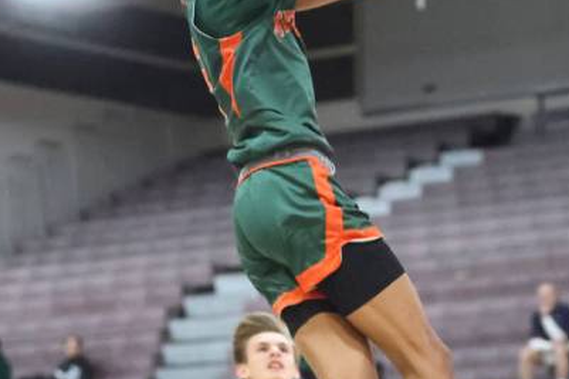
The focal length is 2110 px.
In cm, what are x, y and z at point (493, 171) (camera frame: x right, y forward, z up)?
(245, 2487, 22)

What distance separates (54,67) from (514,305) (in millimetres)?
10898

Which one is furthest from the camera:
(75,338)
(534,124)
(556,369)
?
(534,124)

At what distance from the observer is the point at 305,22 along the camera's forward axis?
29.7 m

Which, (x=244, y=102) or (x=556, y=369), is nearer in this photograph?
(x=244, y=102)

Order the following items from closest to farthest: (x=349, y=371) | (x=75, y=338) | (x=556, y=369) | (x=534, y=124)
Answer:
1. (x=349, y=371)
2. (x=556, y=369)
3. (x=75, y=338)
4. (x=534, y=124)

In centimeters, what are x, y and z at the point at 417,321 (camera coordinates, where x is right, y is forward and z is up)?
(36, 570, -36)

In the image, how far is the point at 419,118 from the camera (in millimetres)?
28398

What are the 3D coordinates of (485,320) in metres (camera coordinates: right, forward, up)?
(1.94, 20.37, -1.26)

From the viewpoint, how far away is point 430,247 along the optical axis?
22.6 m

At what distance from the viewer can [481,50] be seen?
27.8m

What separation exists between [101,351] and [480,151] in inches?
232

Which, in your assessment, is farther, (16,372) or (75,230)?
(75,230)

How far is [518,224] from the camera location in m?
22.5

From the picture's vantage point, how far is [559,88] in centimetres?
2681

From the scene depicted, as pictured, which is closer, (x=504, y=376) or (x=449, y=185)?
(x=504, y=376)

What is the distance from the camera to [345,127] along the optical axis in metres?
29.2

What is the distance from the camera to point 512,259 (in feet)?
70.3

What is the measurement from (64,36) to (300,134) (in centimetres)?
2338

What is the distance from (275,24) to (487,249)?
1634 cm

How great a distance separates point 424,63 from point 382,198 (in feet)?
12.2

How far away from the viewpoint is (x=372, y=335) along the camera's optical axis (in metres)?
5.73

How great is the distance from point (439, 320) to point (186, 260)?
4.74m
